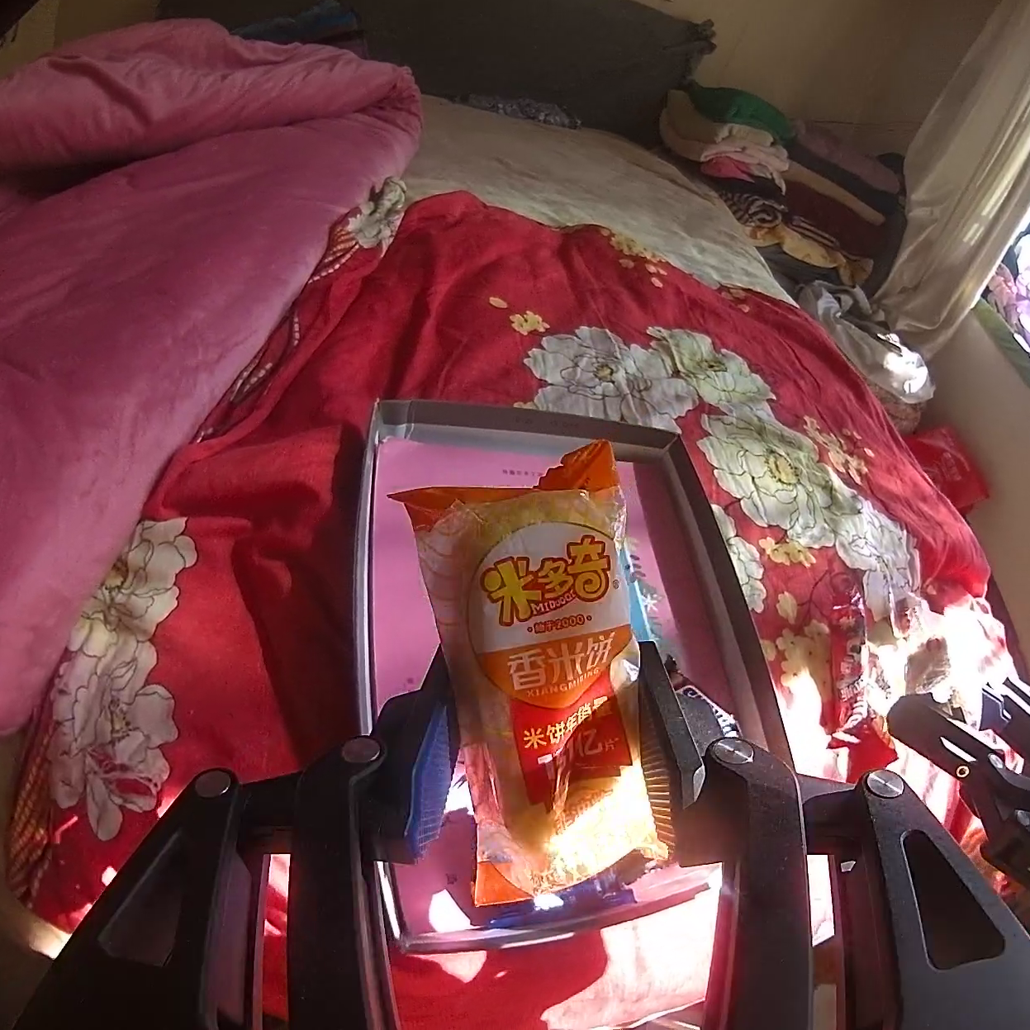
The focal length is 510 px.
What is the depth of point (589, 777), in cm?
9.2
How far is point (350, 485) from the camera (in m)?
0.279
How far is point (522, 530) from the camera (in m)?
0.098
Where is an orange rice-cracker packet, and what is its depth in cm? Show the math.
Position in the image: (519, 569)
Edge pixels: (454, 691), (636, 654)
Span in pixels = sqrt((636 - 454)**2 + (691 - 654)**2) = 186 px
Physical span ~ 3.7 cm
Distance = focal length * physical span / span in pixels = 510 * 3.7 / 186 = 10.1 cm
